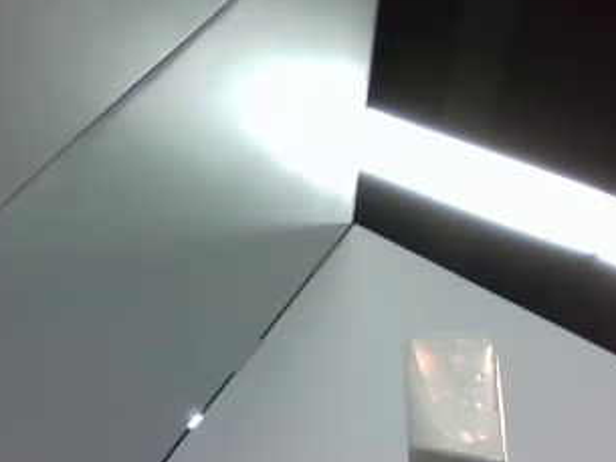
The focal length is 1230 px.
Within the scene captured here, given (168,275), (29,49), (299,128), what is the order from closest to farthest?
(29,49)
(168,275)
(299,128)

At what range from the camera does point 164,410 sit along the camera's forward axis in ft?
3.385

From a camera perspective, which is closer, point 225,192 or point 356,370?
point 225,192

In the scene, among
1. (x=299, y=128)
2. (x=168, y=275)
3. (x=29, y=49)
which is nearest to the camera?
(x=29, y=49)

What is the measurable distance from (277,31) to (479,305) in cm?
42.5

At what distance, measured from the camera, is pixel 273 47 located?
97.3 cm

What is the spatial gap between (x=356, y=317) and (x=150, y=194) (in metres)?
0.411

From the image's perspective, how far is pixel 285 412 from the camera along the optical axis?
112.8cm

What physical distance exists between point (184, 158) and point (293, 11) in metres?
0.169

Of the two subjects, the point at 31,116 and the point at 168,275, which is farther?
the point at 168,275

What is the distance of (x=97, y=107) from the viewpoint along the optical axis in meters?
0.759

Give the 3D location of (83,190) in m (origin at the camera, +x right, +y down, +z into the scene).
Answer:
(-0.143, -0.026, 0.780)

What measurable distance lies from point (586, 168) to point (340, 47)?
248.6cm

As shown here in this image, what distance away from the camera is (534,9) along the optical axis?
3292mm

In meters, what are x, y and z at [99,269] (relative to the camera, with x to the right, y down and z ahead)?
(-0.143, 0.027, 0.839)

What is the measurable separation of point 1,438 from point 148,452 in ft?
0.831

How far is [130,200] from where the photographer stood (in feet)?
2.770

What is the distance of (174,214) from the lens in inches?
36.16

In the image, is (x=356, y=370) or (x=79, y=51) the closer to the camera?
(x=79, y=51)

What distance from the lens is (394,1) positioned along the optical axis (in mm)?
3572

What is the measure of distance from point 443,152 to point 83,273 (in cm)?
296.9

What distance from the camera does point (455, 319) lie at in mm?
1247

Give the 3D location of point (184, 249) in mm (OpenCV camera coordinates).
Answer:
(-95, 15, 957)
